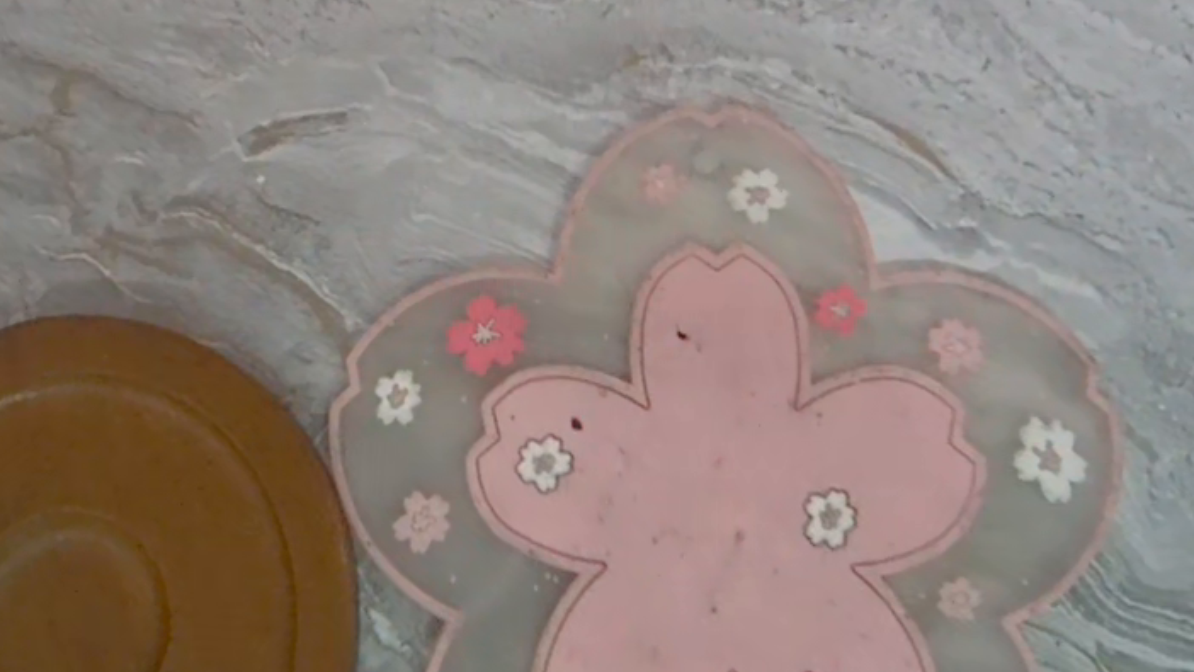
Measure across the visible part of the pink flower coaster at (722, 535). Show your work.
Physical span ≈ 14.7 cm
Edge pixels: (377, 560), (1115, 484)
Span in the image = √((1115 - 377)² + (560 - 484)²) = 742 px
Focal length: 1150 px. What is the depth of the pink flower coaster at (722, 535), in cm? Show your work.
Distance from the camera = focal length × physical span / span in the image = 1150 × 14.7 / 742 = 22.8 cm
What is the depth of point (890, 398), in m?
0.232
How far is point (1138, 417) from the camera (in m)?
0.231
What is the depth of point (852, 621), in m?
0.221
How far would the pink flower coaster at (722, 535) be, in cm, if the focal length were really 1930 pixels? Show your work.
Distance from the camera = focal length × physical span / span in the image = 1930 × 14.7 / 742 = 38.2 cm
